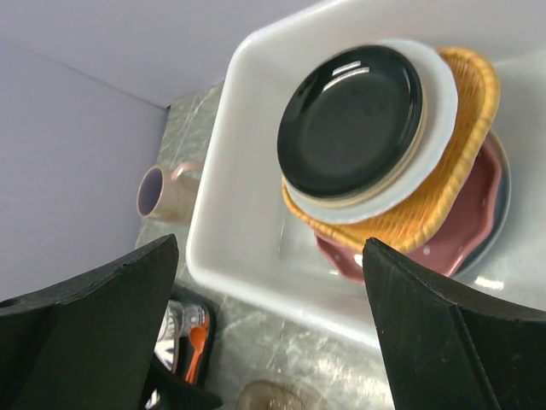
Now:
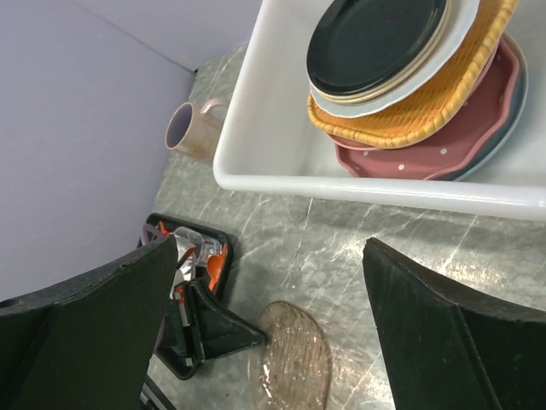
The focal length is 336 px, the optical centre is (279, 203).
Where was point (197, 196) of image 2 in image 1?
hidden
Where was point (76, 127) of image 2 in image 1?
[43, 183]
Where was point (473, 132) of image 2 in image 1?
[457, 235]
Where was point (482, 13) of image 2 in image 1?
[460, 113]
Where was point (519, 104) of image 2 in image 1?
[504, 208]
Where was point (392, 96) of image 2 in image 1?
[369, 207]
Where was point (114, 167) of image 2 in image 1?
[88, 220]
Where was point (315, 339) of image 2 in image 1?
out of view
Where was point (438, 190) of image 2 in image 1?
hidden
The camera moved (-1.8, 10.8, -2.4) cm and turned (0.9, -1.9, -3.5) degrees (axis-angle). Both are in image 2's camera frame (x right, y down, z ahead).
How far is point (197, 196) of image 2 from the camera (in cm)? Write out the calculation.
Same point in image 1: hidden, so can't triangulate
Estimated depth ≈ 68.9 cm
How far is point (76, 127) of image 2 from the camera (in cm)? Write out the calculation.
Same point in image 1: (43, 183)
Lens distortion: small
Without the rotation = (43, 183) rotated by (-0.9, 1.9, 3.5) degrees = (61, 175)
Shift in y = 175 − 127 = 48 px
Pixels from centre = 175 − 203 = -28 px
Depth = (focal length × move down − pixels from centre × move ahead) ÷ shift = (336 × 10.8 − (-28) × (-2.4)) ÷ 48 = (3628.8 − 67.2) ÷ 48 = 3561.6 ÷ 48 = 74.2 cm
